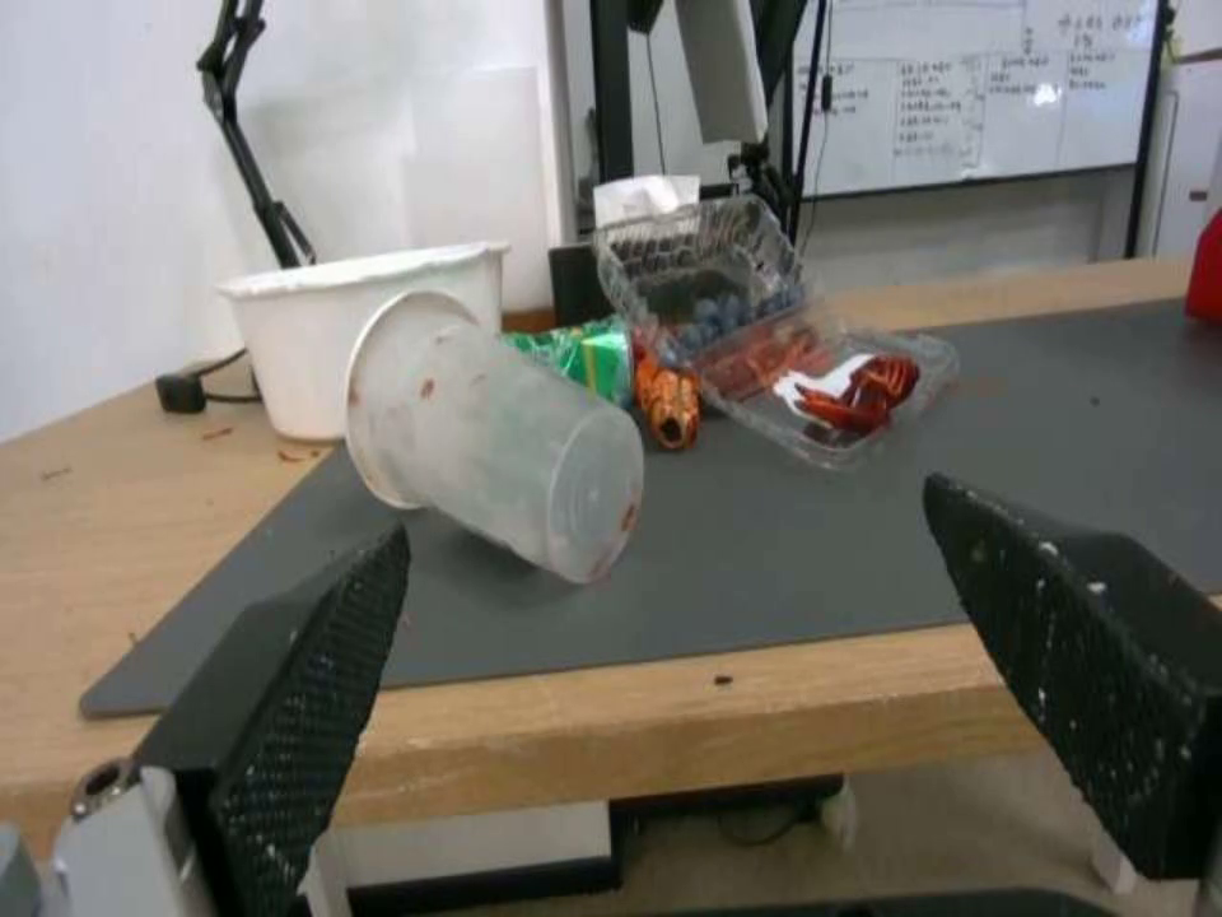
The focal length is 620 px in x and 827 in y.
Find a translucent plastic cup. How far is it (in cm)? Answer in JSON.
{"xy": [469, 431], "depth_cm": 26.0}
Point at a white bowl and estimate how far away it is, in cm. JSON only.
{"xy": [303, 316], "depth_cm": 42.1}
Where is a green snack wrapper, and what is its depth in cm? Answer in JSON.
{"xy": [592, 354], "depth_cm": 40.8}
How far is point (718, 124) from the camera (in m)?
1.47
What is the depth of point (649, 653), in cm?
22.0
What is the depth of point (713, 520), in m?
0.30
